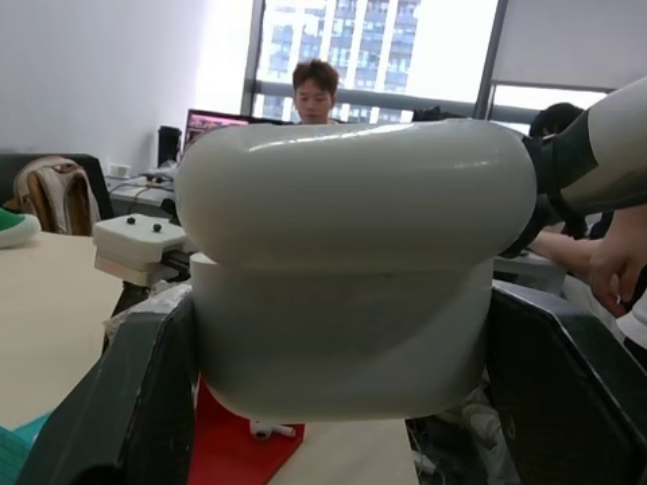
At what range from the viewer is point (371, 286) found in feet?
0.282

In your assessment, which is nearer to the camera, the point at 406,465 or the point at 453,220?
the point at 453,220

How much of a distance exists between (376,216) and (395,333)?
0.074 ft

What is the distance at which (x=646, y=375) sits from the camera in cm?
6.7

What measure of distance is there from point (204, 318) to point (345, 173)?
37mm

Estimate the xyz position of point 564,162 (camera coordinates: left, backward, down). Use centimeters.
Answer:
(-15.2, -35.2, -5.1)

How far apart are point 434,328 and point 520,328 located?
13 mm

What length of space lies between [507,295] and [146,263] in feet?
0.849

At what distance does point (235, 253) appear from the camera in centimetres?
7.9

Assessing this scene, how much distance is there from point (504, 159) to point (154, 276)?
0.272 meters

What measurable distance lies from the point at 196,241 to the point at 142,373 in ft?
0.075

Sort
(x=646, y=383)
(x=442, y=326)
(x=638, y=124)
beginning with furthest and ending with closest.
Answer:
(x=638, y=124)
(x=442, y=326)
(x=646, y=383)

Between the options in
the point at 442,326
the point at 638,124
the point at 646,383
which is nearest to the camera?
the point at 646,383

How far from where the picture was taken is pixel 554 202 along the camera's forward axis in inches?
14.23

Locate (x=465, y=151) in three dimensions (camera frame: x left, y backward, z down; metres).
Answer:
(-0.019, -0.076, -0.012)

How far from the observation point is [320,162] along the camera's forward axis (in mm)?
74

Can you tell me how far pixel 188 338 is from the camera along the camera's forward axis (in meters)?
0.087

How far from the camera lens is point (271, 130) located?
7.8cm

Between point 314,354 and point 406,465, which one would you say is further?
point 406,465

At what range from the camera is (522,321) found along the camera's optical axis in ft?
0.274

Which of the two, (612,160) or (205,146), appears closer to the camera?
(205,146)

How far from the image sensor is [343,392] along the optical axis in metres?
0.089

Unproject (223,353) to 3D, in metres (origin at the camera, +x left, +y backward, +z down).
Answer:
(0.017, -0.090, 0.019)
